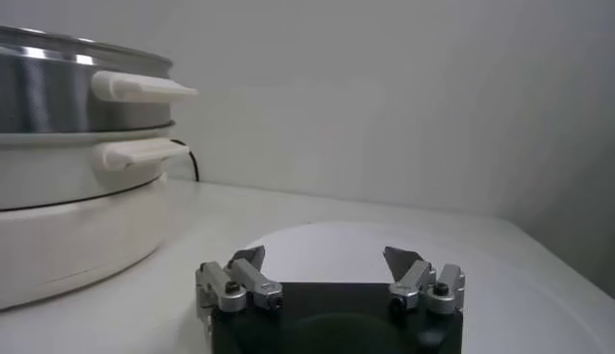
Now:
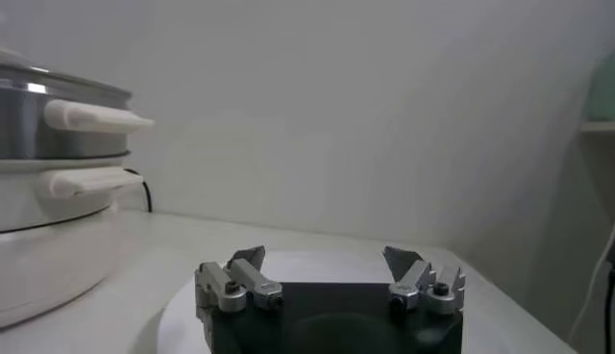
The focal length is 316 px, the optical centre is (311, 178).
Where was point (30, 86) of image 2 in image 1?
[78, 57]
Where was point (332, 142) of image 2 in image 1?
[378, 108]
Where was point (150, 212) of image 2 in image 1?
[197, 181]
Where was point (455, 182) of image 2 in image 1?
[516, 149]
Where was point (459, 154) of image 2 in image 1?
[524, 117]
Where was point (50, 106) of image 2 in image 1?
[96, 77]
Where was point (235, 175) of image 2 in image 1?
[278, 144]
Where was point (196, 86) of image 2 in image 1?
[236, 52]
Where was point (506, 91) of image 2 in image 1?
[590, 41]
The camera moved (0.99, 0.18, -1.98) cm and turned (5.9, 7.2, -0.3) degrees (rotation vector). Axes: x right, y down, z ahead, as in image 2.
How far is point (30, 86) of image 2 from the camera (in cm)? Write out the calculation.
Match in image 1: (78, 57)
Lens distortion: small
Without the rotation = (78, 57) rotated by (-5.9, -7.2, 0.3) degrees = (21, 81)
Shift in x = 21 - 30 = -9 px, too small to triangulate
Depth ≈ 25.1 cm
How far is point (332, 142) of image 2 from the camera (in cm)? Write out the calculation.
Match in image 1: (378, 108)
Lens distortion: small
Without the rotation = (378, 108) rotated by (-5.9, -7.2, 0.3) degrees = (337, 143)
Shift in x = 337 - 332 = 5 px, too small to triangulate
Depth ≈ 63.7 cm
